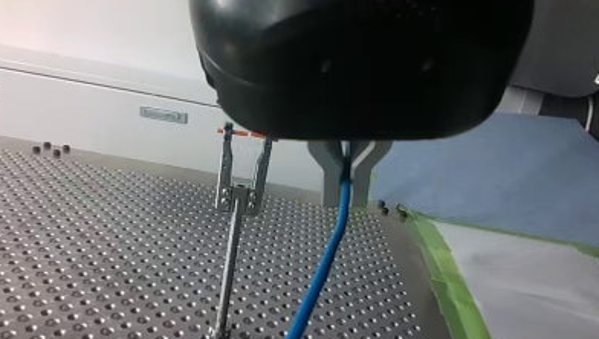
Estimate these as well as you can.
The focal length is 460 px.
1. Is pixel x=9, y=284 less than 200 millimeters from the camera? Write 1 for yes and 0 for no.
0
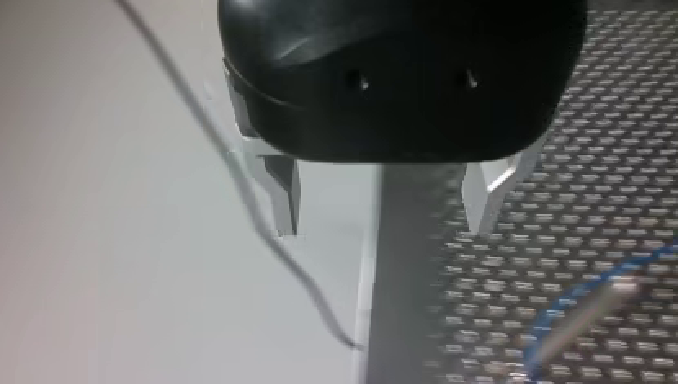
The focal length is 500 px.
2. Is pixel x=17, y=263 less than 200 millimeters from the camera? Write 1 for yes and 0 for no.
0
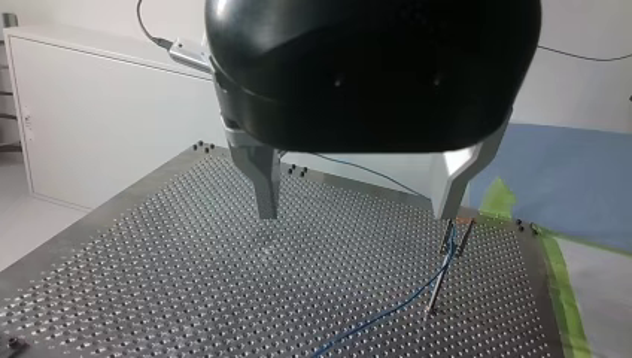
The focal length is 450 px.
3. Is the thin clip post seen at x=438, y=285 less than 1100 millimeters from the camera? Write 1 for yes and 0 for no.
1
